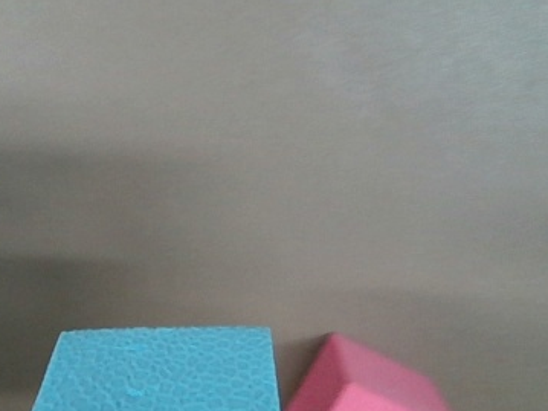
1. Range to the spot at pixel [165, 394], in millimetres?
135 millimetres
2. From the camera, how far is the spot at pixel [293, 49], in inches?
11.5 inches
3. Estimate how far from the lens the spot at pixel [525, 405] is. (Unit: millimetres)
329 millimetres
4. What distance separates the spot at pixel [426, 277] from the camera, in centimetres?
31.5 centimetres
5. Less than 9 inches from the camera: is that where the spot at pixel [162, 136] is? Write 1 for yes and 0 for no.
0
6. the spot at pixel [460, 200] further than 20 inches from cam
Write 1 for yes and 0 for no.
0
